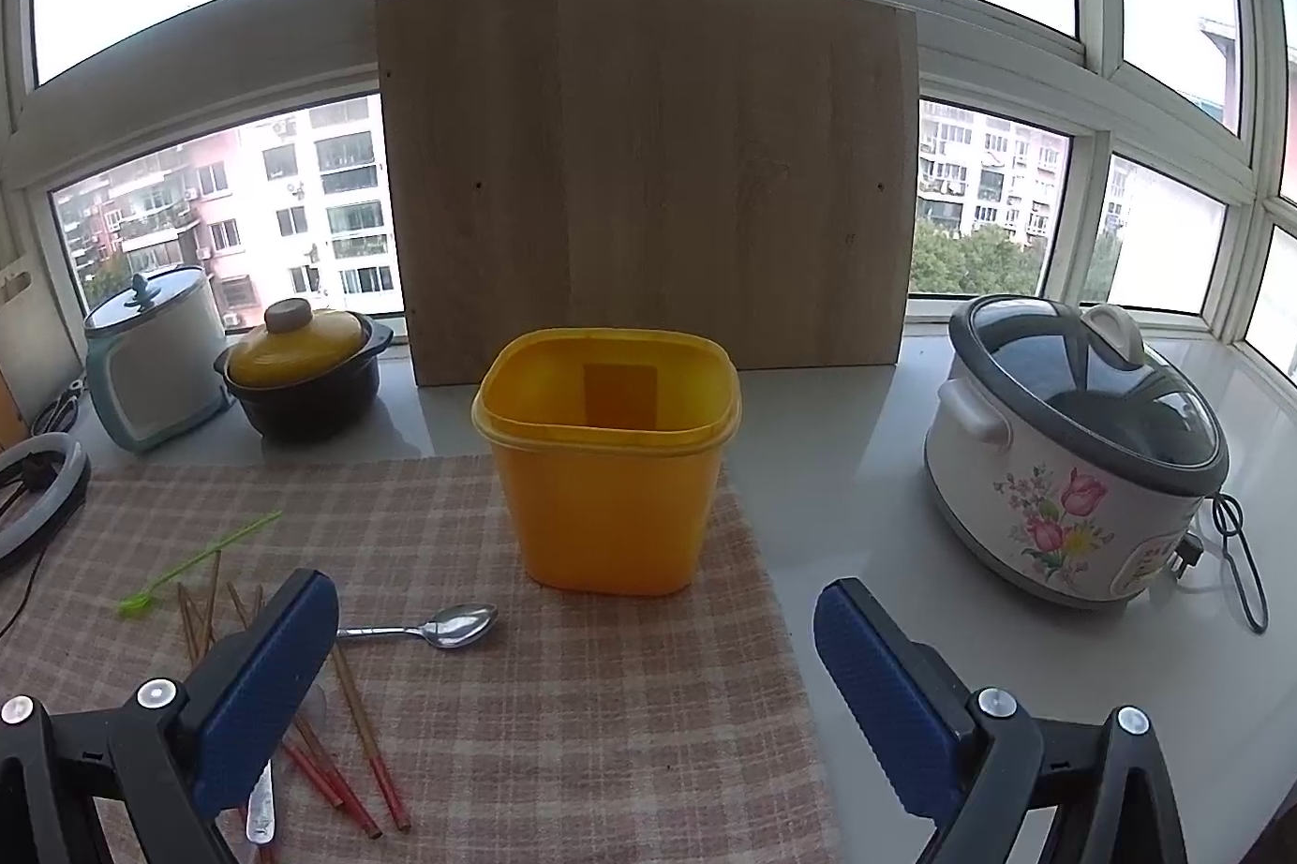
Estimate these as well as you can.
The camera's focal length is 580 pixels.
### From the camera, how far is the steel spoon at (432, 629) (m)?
Approx. 0.336 m.

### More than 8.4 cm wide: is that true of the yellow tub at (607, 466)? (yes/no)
Yes.

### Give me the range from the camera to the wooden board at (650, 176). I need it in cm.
Approx. 51.4 cm.

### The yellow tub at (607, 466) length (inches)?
Approx. 6.8 in.

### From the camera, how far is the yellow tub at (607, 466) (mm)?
Approx. 291 mm.

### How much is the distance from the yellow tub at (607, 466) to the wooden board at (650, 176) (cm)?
Approx. 33.9 cm.

